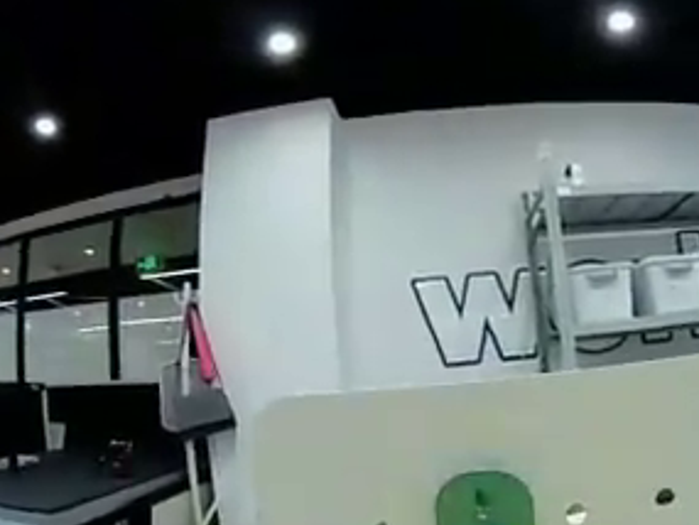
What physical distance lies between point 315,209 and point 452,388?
2398mm

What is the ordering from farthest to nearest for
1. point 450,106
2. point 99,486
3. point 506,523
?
point 450,106, point 99,486, point 506,523

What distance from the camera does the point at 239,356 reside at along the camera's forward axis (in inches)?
94.79

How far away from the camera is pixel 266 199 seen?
8.435 feet

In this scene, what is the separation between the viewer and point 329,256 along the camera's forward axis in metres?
2.434

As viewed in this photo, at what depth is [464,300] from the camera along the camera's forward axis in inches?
99.87

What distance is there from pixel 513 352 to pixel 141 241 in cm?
264.8

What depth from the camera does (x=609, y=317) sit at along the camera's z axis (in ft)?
6.081

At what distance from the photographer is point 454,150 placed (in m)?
2.754

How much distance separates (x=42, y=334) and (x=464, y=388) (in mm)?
4272

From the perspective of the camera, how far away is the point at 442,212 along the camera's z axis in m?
2.676

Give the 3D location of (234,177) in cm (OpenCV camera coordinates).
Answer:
(-61.2, -43.7, 264.6)

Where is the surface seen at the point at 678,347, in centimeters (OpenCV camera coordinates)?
(166.7, 42.4, 224.6)

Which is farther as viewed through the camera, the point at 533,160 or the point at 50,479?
the point at 533,160

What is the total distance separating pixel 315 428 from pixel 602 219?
8.024ft

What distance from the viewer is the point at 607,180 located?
253.5 cm

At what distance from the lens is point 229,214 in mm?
2599

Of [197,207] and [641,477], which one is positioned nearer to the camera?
[641,477]

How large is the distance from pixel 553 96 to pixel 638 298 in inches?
55.75

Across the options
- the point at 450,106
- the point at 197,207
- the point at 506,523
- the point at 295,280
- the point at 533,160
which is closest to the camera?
the point at 506,523

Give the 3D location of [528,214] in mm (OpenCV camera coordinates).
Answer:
(894, -250, 2504)

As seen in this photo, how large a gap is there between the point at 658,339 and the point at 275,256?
1.971 metres

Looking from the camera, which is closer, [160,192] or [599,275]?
[599,275]
